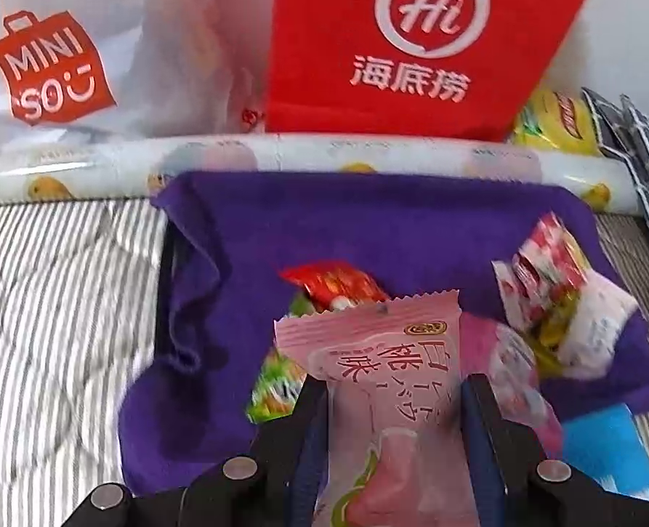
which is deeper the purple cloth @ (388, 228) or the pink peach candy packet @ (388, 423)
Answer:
the purple cloth
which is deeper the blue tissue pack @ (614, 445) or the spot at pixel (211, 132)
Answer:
the spot at pixel (211, 132)
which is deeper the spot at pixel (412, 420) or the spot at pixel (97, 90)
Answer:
the spot at pixel (97, 90)
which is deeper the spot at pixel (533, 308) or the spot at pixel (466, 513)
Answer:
the spot at pixel (533, 308)
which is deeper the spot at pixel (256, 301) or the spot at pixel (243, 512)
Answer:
the spot at pixel (256, 301)
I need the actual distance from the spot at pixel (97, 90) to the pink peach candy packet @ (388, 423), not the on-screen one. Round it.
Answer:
about 29 cm
